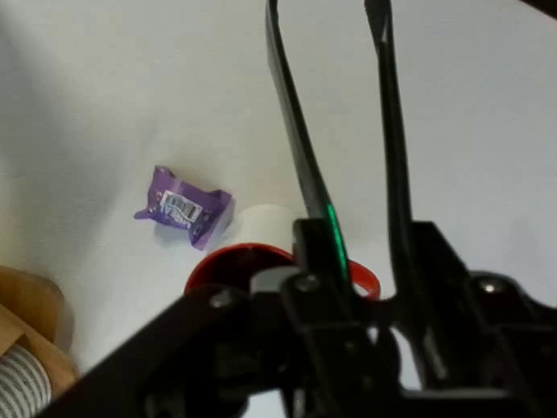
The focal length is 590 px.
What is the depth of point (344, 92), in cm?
42.7
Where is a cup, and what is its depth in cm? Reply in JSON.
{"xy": [253, 249], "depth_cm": 35.5}
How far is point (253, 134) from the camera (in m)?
0.44
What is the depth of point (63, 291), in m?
0.50
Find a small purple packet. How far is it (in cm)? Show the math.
Position in the image: (188, 209)
Endpoints: (148, 189), (217, 223)
Size in pixels = √((217 − 148)² + (223 − 189)²) = 77 px
Physical size ≈ 5.9 cm
Distance = focal length × physical size ÷ size in pixels = 590 × 5.9 ÷ 77 = 45.2 cm
